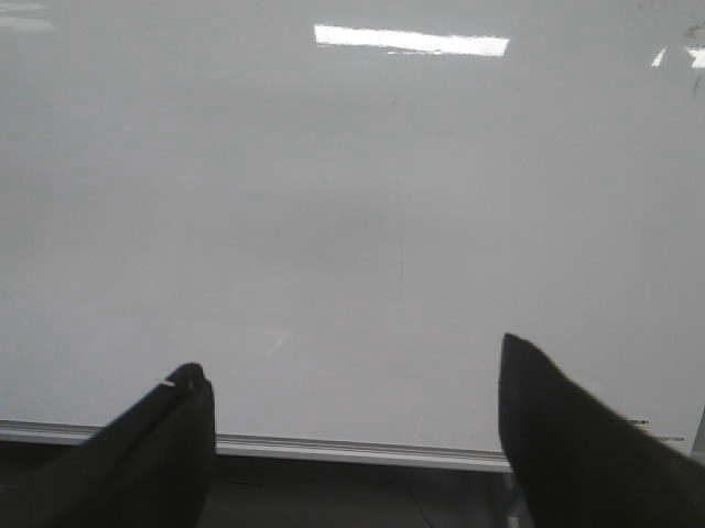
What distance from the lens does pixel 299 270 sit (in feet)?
1.259

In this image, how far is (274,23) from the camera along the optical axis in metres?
0.333

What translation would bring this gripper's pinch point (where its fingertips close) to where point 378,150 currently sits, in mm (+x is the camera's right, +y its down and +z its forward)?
(16, -99, 240)

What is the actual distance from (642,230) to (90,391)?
1.370ft

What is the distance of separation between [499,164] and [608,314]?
138 millimetres

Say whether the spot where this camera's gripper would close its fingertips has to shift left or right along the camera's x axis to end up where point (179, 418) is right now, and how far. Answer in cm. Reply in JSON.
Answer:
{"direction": "left", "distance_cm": 3.2}

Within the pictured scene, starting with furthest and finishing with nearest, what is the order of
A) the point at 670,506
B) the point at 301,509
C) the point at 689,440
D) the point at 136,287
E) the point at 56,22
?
the point at 301,509
the point at 689,440
the point at 136,287
the point at 56,22
the point at 670,506

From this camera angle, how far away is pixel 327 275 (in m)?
0.385

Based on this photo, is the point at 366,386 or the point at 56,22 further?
the point at 366,386

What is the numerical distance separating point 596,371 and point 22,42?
0.449 m

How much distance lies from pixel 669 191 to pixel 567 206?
0.216 ft

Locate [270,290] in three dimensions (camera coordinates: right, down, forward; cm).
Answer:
(-5.7, 2.8, 38.9)

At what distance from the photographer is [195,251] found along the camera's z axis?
0.381 meters

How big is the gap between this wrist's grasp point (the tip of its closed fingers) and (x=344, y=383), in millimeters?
303

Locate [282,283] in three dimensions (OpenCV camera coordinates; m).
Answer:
(-0.048, 0.023, 0.387)

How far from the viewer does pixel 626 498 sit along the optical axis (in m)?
0.068

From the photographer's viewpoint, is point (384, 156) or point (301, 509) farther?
point (301, 509)

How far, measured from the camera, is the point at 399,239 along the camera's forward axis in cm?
37.6

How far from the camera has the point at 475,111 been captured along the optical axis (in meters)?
0.348

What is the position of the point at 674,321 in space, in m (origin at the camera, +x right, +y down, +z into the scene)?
(0.233, 0.050, 0.392)

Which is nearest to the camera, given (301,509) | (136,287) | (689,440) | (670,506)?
(670,506)

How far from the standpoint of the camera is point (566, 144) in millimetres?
354

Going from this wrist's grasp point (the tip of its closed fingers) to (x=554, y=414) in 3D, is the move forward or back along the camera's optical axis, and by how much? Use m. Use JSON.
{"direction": "back", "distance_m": 0.027}

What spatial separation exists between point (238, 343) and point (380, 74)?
216 millimetres

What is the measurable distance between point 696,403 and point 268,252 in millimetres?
341

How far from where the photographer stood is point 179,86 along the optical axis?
1.134 feet
